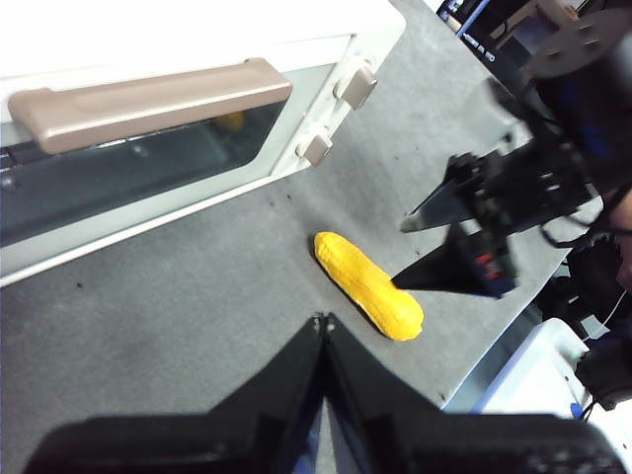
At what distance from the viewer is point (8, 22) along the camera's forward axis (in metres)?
0.176

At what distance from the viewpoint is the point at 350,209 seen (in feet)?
1.686

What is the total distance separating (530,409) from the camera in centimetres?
47.8

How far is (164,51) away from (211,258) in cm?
21.8

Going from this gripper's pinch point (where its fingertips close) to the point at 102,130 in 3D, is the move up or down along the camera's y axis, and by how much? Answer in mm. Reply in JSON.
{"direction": "up", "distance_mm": 73}

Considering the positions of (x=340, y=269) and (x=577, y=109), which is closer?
(x=577, y=109)

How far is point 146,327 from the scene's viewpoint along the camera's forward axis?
1.121ft

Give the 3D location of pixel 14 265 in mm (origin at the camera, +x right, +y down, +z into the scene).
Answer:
(-194, 17, 282)

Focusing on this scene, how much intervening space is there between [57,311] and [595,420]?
1.799ft

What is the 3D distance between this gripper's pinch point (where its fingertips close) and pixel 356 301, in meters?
0.311

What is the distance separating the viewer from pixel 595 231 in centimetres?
37.6

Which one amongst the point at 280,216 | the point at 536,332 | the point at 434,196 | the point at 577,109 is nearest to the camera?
the point at 577,109

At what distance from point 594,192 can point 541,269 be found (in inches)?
14.47

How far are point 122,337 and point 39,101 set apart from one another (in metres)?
0.204

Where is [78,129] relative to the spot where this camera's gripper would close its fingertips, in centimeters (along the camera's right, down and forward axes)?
(-9.5, -7.1, 5.0)

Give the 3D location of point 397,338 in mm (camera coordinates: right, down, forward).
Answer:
(70, 95, 424)

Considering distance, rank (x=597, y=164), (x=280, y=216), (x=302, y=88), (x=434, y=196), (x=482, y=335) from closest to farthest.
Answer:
(x=597, y=164), (x=302, y=88), (x=434, y=196), (x=280, y=216), (x=482, y=335)

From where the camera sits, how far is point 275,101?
0.253 m

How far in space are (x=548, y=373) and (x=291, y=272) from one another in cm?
32.8

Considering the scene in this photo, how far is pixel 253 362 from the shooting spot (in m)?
0.363

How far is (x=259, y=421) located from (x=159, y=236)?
357mm

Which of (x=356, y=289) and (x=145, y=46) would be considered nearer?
(x=145, y=46)

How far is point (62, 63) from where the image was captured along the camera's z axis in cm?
18.0

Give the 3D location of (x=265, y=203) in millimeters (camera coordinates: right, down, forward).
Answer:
(-60, -35, 461)

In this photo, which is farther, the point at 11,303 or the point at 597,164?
the point at 11,303

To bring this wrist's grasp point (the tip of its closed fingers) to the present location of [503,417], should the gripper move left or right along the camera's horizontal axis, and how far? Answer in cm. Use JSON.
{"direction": "right", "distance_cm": 2.1}

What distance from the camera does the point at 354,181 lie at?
1.786 ft
